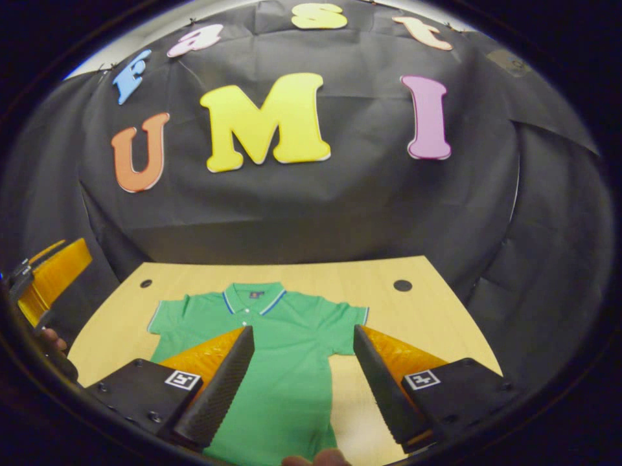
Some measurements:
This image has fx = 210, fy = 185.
**Question:** Distance of the green polo shirt near (278,362) from camera < 6.9 inches? (yes/no)
**Answer:** no

**Question:** When you look at this picture and think about how far things are from the camera, which would you say is nearer, the spot at pixel (418,357) or the wooden bench near (442,323)?
**Answer:** spot at pixel (418,357)

**Question:** What distance separates the spot at pixel (181,331) from the camera? Give it in inches.
**Answer:** 14.7

**Question:** How far into the scene is the spot at pixel (179,252), counting from the camera? Give it in inches.
**Answer:** 25.7

**Question:** At what distance from the camera does the spot at pixel (341,82) appear? Give it in inches.
**Answer:** 17.0

**Question:** Based on this photo, what's the distance between the wooden bench near (442,323) and the green polo shirt near (278,362)? Give it in inches.
**Answer:** 14.5

**Question:** What's the length of the vector from the spot at pixel (181,331) to the spot at pixel (337,159)? Give it in inches.
**Answer:** 25.1

